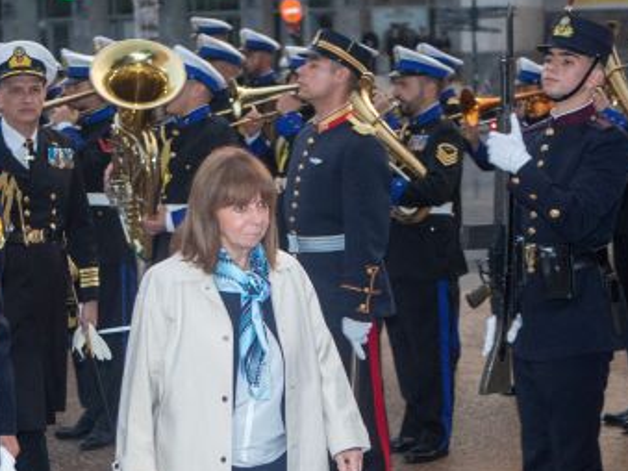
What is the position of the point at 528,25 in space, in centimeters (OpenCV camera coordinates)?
(576, -564, 4795)

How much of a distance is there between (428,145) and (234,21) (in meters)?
40.1

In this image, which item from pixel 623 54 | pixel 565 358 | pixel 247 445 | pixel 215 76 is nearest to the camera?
pixel 247 445

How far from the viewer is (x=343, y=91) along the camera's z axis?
740 cm

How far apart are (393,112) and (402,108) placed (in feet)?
2.13

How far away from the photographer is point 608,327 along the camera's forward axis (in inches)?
254

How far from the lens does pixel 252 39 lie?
1383 cm

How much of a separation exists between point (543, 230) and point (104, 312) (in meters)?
4.43

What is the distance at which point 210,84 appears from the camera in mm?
10025

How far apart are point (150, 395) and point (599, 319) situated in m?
1.95

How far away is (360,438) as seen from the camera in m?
5.40

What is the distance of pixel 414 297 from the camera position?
368 inches

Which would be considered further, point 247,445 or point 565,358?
point 565,358

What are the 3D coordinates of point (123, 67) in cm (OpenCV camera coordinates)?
(-93, -82, 859)

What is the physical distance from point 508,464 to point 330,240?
86.1 inches

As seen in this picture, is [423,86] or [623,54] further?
[623,54]

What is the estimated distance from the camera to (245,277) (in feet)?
17.3

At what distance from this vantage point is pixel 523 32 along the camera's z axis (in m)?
47.8

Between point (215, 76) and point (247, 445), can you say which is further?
point (215, 76)

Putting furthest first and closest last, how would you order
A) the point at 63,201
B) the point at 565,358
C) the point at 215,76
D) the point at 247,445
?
the point at 215,76 → the point at 63,201 → the point at 565,358 → the point at 247,445

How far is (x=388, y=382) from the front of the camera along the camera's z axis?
11545mm

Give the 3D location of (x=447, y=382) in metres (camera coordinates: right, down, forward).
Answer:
(0.71, 0.78, 9.42)

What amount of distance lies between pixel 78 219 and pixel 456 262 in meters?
2.35
